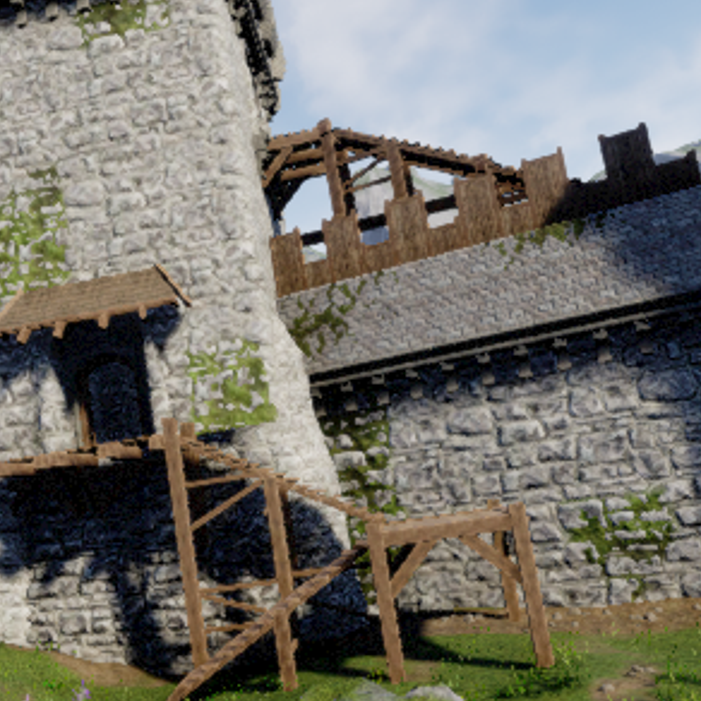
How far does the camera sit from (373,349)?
2247 centimetres

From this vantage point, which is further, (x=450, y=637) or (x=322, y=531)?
(x=322, y=531)

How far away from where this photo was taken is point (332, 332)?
75.2 feet

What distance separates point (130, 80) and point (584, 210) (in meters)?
13.4

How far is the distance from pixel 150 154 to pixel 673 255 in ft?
46.9

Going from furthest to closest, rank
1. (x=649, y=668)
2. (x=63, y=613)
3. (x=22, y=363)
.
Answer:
(x=22, y=363)
(x=63, y=613)
(x=649, y=668)

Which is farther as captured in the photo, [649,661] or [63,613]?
[63,613]

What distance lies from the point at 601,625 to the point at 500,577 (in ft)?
8.24

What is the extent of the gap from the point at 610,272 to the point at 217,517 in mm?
12068

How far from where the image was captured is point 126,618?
19.9m

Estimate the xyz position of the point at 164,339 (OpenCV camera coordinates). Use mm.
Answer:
(-5291, -268, 21198)

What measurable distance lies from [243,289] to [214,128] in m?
4.82

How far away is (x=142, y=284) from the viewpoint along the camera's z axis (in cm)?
2113

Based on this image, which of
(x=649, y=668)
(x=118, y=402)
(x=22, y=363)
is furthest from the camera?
(x=118, y=402)

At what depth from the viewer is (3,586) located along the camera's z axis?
65.7 feet

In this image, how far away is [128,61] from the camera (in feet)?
74.5

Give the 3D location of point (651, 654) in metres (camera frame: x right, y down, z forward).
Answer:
(6.22, 6.41, 16.45)

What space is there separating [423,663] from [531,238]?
11373 millimetres

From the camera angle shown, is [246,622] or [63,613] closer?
[246,622]

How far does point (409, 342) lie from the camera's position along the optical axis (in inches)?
873

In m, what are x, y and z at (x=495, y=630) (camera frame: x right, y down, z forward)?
(3.46, 6.85, 18.74)

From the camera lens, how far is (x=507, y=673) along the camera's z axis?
15.5 meters

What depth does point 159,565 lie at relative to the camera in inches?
786
